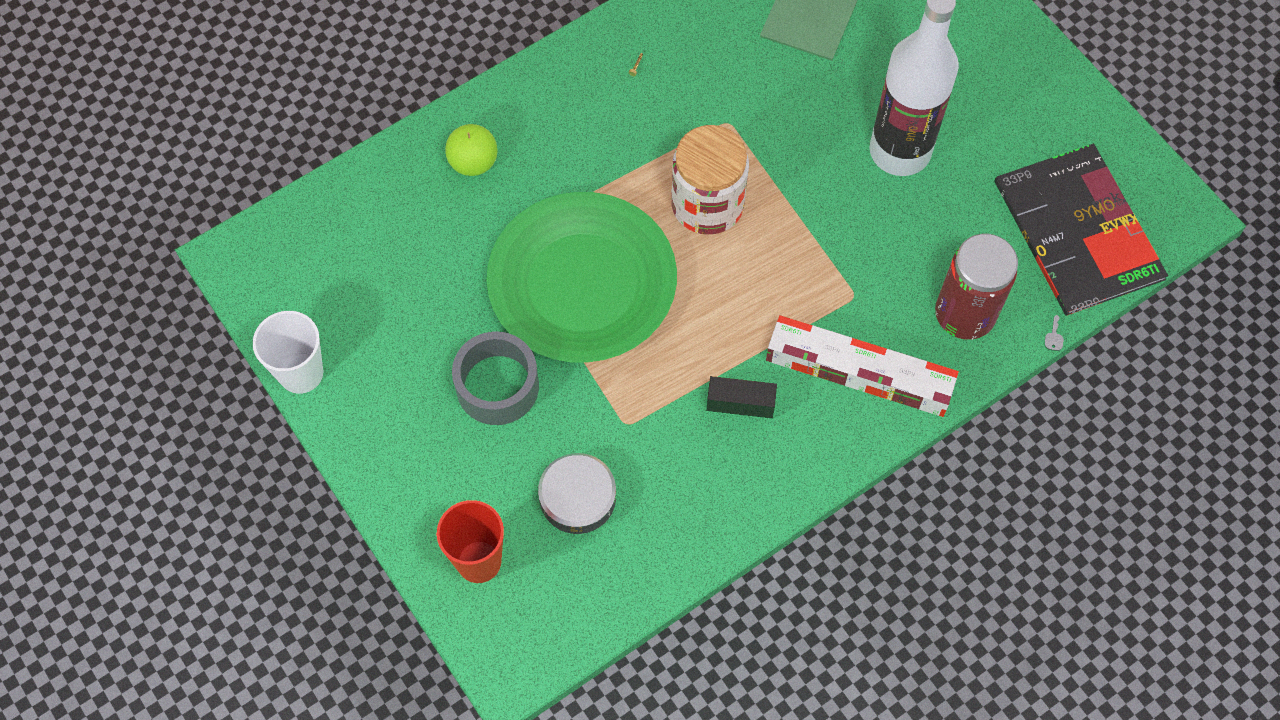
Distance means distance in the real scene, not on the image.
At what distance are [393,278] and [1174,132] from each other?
169.3 centimetres

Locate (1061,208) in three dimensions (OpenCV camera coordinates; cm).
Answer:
(50.2, -18.0, 200.8)

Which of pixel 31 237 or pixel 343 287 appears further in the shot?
pixel 31 237

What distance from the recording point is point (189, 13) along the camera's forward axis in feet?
10.399

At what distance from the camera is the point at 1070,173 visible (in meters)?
2.027

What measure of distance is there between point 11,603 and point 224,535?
351 mm

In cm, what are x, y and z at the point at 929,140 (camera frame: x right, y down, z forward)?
(33.9, -25.7, 197.6)

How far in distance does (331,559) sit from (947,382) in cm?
124.0

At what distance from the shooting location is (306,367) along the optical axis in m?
1.853

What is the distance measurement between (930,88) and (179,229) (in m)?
1.598

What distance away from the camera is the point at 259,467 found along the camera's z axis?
9.213ft

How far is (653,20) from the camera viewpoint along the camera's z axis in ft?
6.982

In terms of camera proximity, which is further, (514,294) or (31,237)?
(31,237)

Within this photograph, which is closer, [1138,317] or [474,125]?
[474,125]

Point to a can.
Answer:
(577, 493)

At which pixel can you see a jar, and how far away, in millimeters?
(976, 286), 1831 millimeters

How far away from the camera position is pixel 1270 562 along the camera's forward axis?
8.999ft

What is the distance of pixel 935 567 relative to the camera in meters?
2.739

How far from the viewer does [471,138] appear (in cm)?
199.3
